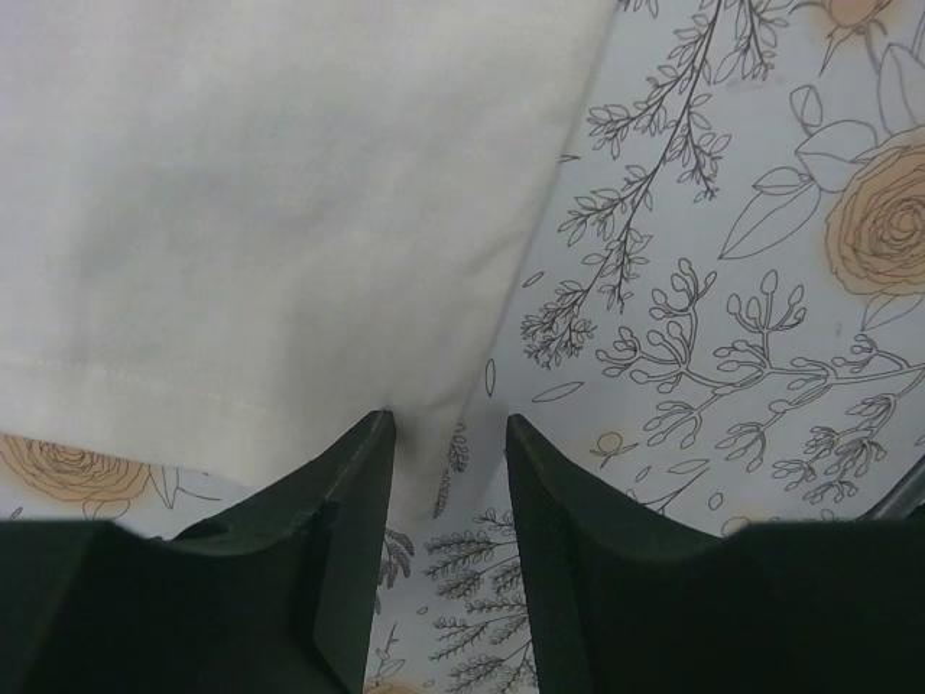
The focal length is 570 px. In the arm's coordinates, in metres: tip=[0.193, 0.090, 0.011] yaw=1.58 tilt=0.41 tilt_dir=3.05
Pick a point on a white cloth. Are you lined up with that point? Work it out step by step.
White cloth: pixel (270, 203)
Going straight down, the gripper lands at: (445, 414)
Gap right in the image ≈ -0.038 m
Gap up in the image ≈ 0.056 m
Image right, in the arm's axes = (cos(yaw), sin(yaw)) = (cos(1.58), sin(1.58)) = (-0.009, 1.000)
Image up, in the arm's axes = (-sin(yaw), cos(yaw)) = (-1.000, -0.009)
Move = gap right * image right + gap up * image up = -0.038 * (-0.009, 1.000) + 0.056 * (-1.000, -0.009) = (-0.056, -0.039) m
Goal = tip + move = (0.193, 0.090) + (-0.056, -0.039) = (0.137, 0.051) m
Length of the move = sqrt((-0.056)^2 + (-0.039)^2) = 0.068 m
Lined up (within 0.02 m)? 0.068 >= 0.02, so no
